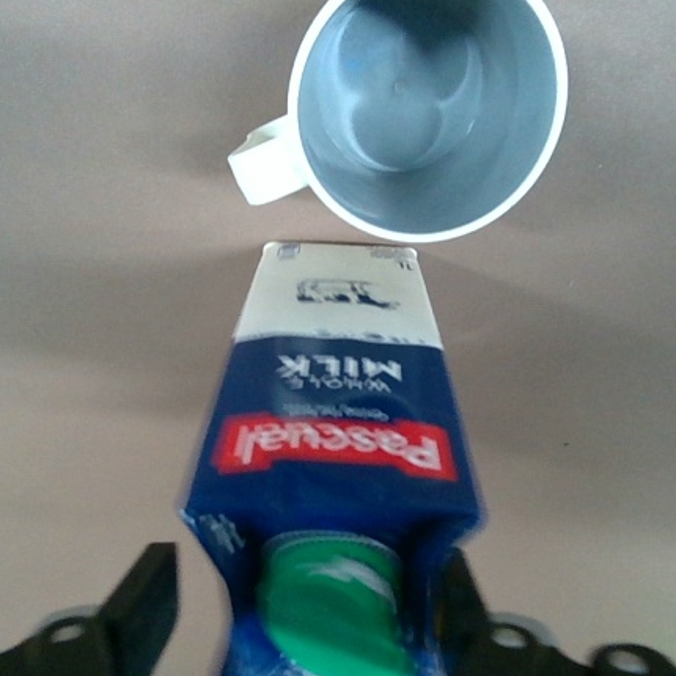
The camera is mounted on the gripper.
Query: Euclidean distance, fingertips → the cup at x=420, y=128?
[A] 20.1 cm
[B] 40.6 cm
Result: A
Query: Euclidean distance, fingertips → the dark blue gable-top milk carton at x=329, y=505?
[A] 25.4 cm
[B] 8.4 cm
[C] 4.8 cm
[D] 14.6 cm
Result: C
